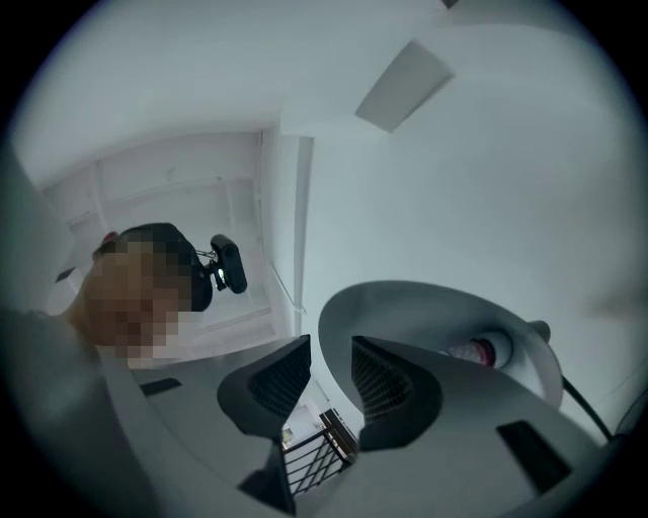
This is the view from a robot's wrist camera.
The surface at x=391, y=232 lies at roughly 40.7 centimeters from the camera.
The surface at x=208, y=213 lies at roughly 128.4 centimeters from the camera.
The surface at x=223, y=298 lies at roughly 215.7 centimeters from the camera.
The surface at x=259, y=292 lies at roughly 246.0 centimeters from the camera.
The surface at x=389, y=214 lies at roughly 39.9 centimeters from the camera.
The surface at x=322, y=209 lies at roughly 67.1 centimeters from the camera.
